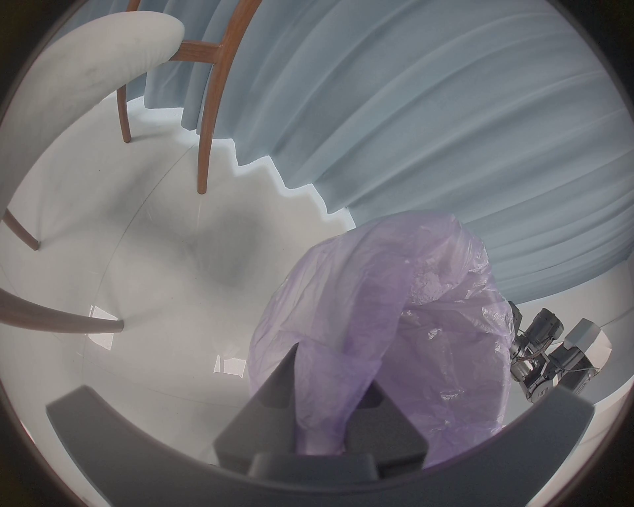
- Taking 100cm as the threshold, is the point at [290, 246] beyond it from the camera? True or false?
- False
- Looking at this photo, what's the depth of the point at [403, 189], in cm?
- About 55.1cm
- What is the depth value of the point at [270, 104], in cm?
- About 34.6cm
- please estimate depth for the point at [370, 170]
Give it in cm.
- About 49.2cm
